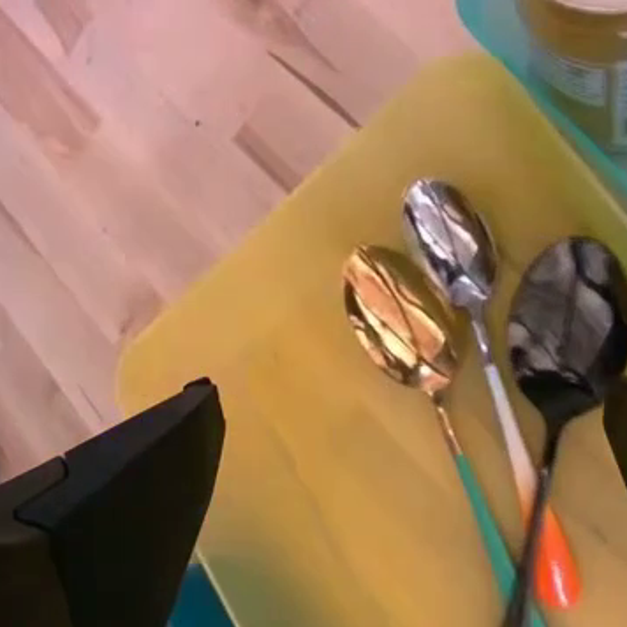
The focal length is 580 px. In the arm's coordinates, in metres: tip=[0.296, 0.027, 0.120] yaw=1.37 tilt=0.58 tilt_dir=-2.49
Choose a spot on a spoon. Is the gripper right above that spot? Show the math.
Spoon: pixel (573, 302)
Going straight down, the gripper lands at: (536, 368)
Gap right in the image ≈ 0.012 m
Gap up in the image ≈ 0.024 m
Image right, in the arm's axes = (cos(yaw), sin(yaw)) = (cos(1.37), sin(1.37)) = (0.199, 0.980)
Image up, in the arm's axes = (-sin(yaw), cos(yaw)) = (-0.980, 0.199)
Move = gap right × image right + gap up × image up = 0.012 × (0.199, 0.980) + 0.024 × (-0.980, 0.199) = (-0.021, 0.017) m
New position = tip + move = (0.296, 0.027) + (-0.021, 0.017) = (0.275, 0.044) m
Distance to move = √((-0.021)² + 0.017²) = 0.027 m
Lined up (within 0.02 m)? 0.027 ≥ 0.02, so no
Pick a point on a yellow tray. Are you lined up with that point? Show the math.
Yellow tray: pixel (340, 552)
Going straight down, the gripper lands at: (536, 368)
Gap right in the image ≈ -0.090 m
Gap up in the image ≈ -0.088 m
Image right, in the arm's axes = (cos(yaw), sin(yaw)) = (cos(1.37), sin(1.37)) = (0.199, 0.980)
Image up, in the arm's axes = (-sin(yaw), cos(yaw)) = (-0.980, 0.199)
Move = gap right × image right + gap up × image up = -0.090 × (0.199, 0.980) + (-0.088) × (-0.980, 0.199) = (0.068, -0.106) m
New position = tip + move = (0.296, 0.027) + (0.068, -0.106) = (0.364, -0.079) m
Distance to move = √(0.068² + (-0.106)²) = 0.126 m
Lined up (within 0.02 m)? 0.126 ≥ 0.02, so no
